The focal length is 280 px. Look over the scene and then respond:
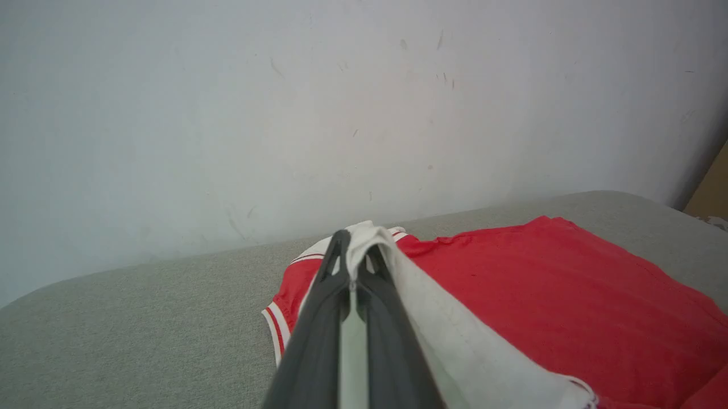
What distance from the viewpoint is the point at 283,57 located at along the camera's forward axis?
0.404 m

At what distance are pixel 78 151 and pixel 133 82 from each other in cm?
14.1

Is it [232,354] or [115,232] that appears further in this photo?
[115,232]

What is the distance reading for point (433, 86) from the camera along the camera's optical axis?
0.481 m

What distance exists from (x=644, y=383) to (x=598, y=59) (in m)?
0.593

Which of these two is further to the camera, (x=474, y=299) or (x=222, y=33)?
(x=222, y=33)

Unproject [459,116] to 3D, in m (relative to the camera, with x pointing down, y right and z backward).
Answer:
(-0.152, 0.185, -0.522)

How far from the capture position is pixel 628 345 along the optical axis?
222 mm

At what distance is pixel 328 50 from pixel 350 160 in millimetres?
182

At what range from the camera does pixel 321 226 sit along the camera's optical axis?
22.26 inches

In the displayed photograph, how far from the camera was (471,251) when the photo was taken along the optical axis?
34.5 centimetres

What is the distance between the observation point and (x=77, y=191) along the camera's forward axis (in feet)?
1.392

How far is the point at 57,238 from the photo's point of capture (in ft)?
1.484

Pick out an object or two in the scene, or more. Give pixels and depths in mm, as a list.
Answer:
- pale wall [227, 113]: 423 mm

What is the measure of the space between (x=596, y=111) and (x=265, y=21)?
2.245 ft

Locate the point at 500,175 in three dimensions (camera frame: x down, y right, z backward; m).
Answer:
(-0.049, 0.309, -0.617)

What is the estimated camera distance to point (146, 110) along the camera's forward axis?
1.292ft

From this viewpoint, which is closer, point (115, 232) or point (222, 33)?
point (222, 33)
